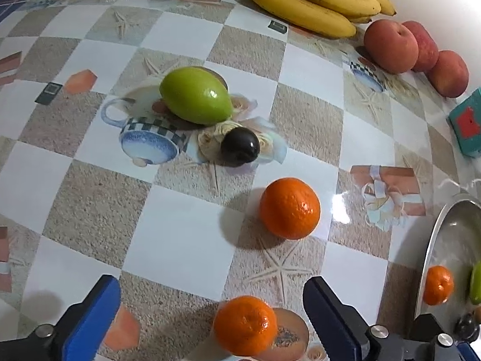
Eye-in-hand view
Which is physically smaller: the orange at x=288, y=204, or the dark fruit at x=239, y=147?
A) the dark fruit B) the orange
A)
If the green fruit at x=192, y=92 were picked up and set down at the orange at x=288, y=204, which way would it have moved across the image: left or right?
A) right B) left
A)
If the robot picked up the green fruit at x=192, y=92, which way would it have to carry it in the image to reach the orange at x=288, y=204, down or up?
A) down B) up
A)
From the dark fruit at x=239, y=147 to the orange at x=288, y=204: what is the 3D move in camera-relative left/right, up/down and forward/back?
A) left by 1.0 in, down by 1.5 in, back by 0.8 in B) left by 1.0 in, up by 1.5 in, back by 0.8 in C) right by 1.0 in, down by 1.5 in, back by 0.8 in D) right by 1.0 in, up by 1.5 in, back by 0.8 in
C)
